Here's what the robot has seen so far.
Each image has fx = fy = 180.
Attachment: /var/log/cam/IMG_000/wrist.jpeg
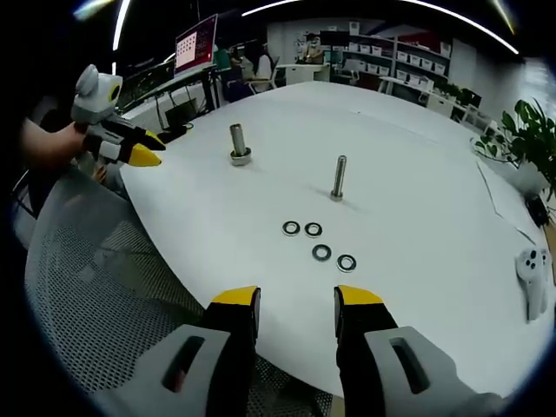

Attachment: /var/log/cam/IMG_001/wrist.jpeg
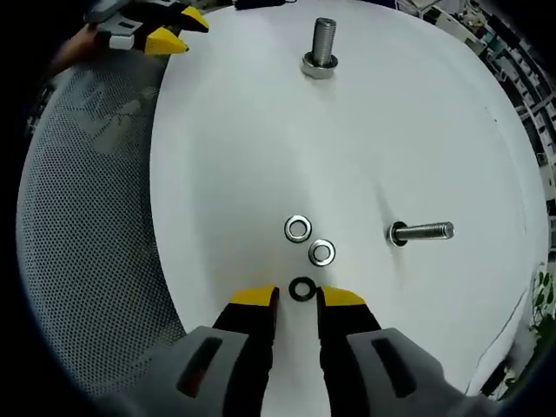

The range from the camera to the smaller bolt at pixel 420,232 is ninety-two millimetres.
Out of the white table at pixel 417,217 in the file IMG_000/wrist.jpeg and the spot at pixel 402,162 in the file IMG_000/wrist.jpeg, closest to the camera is the white table at pixel 417,217 in the file IMG_000/wrist.jpeg.
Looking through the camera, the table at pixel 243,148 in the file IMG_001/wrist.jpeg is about one hundred forty-two millimetres away.
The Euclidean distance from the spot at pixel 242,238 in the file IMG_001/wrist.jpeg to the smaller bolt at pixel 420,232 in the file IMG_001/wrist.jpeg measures one hundred twenty-two millimetres.
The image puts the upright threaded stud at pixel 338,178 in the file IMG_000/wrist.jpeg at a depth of two hundred eight millimetres.
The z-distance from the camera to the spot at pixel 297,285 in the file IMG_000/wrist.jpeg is one hundred fifty-eight millimetres.
